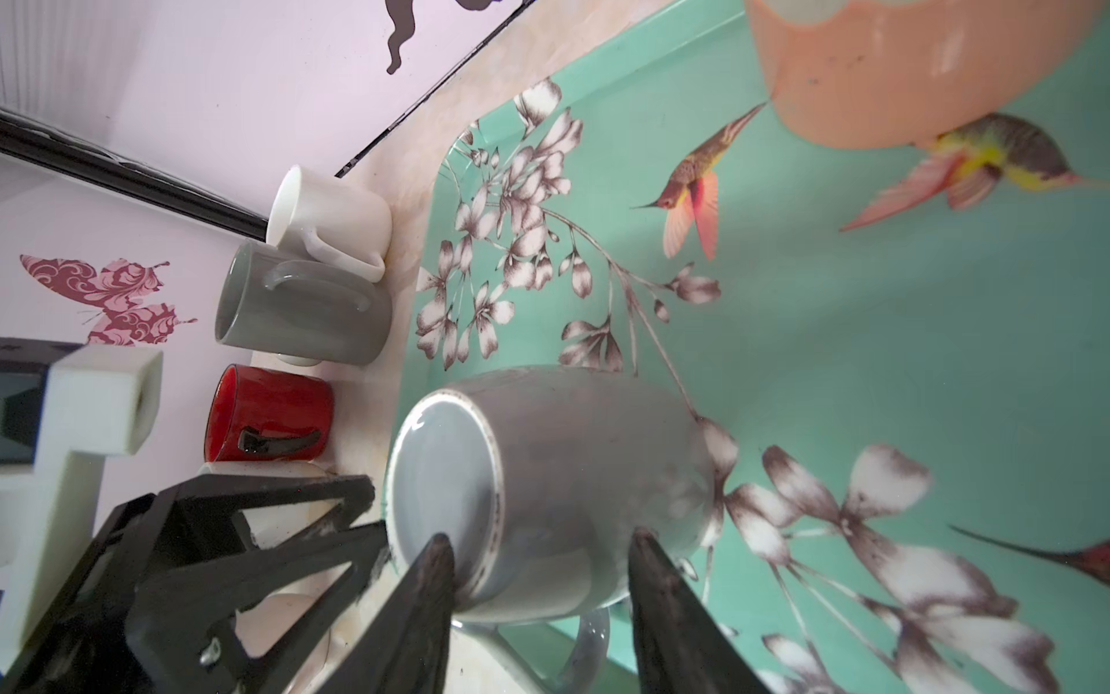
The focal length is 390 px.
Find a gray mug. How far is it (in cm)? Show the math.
Pixel: (298, 307)
Endpoints: (295, 355), (315, 261)
Apparent span = sqrt((315 - 295)**2 + (355 - 261)**2) = 96 px
True span ~ 7.9 cm
Distance = focal length * true span / apparent span = 390 * 7.9 / 96 = 32.1 cm
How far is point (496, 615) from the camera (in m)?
0.093
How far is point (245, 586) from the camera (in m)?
0.143
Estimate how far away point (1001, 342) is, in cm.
11.5
